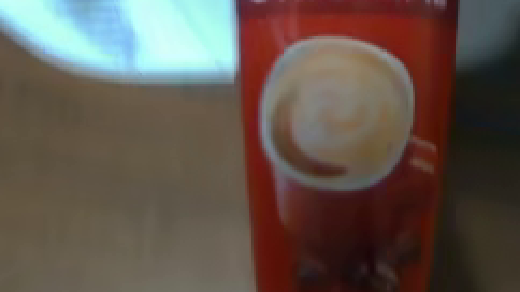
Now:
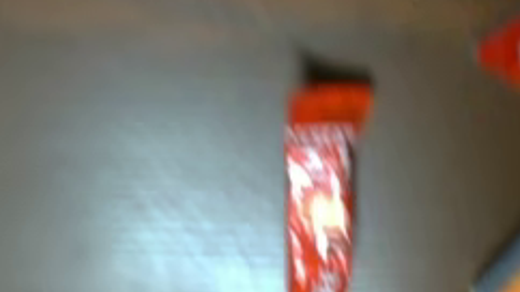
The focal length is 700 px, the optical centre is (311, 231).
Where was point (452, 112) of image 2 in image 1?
out of view
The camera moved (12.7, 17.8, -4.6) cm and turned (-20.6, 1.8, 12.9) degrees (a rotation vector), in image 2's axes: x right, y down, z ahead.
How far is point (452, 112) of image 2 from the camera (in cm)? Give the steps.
Same point in image 1: out of view, so can't triangulate
Depth by eye: about 27.1 cm
